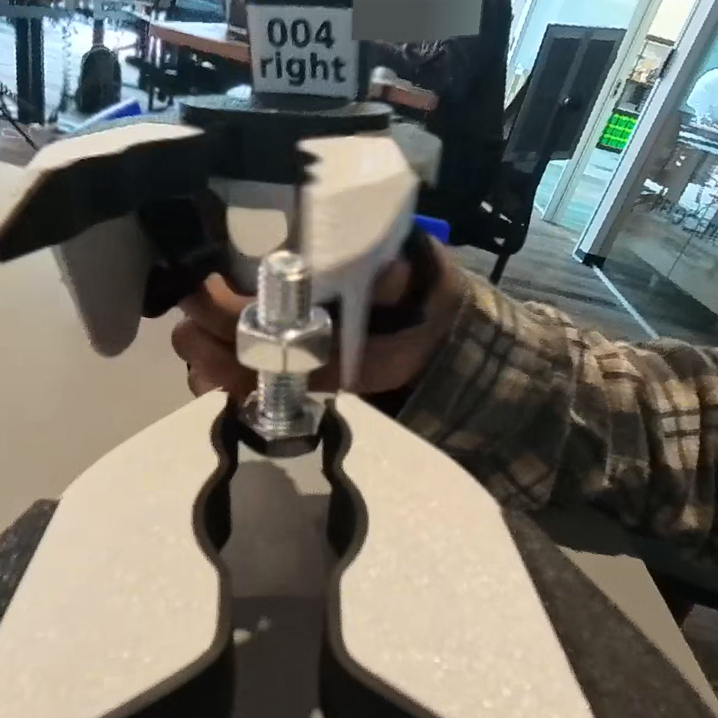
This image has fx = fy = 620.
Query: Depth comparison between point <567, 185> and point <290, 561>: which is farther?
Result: Point <567, 185> sits farther back.
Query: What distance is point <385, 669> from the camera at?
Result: About 7 centimetres from the camera.
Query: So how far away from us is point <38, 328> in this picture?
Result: Depth: 40 centimetres.
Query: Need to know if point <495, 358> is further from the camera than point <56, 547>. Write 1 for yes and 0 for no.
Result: 1
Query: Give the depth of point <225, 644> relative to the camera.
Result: Estimated at 7 centimetres.
